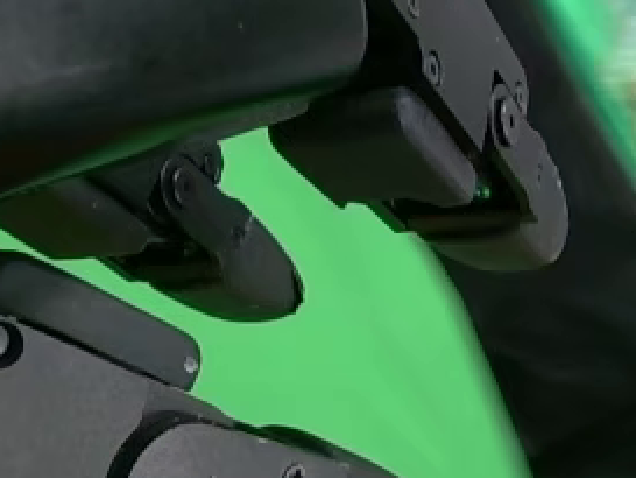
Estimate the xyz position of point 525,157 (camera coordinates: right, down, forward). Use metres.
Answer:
(0.035, -0.014, 0.154)

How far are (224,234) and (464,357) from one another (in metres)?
0.396

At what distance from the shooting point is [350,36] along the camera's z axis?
100mm

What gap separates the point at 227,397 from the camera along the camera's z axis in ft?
1.236

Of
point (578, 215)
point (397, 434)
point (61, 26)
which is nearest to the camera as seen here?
point (61, 26)

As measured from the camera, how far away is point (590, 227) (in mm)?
790

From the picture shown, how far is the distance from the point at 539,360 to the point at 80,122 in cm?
80.2

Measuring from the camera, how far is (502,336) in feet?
2.813

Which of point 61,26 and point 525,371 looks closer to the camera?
point 61,26

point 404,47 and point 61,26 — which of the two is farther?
point 404,47

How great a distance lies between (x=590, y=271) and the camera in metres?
0.793

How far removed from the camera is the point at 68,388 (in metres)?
0.113

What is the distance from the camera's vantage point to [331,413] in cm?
42.3

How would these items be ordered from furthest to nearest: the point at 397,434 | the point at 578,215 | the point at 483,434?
1. the point at 578,215
2. the point at 483,434
3. the point at 397,434

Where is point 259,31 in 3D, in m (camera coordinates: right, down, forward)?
(-0.005, -0.019, 0.089)

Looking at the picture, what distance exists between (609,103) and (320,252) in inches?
17.27

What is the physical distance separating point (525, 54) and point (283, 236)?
437 mm

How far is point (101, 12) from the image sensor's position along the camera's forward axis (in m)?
0.077

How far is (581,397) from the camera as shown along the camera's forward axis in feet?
2.686

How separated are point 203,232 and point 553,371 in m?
0.720

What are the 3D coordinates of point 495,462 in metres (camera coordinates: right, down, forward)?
(0.101, 0.128, 0.509)

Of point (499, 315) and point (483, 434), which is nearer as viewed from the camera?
point (483, 434)

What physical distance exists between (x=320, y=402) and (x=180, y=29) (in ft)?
1.153
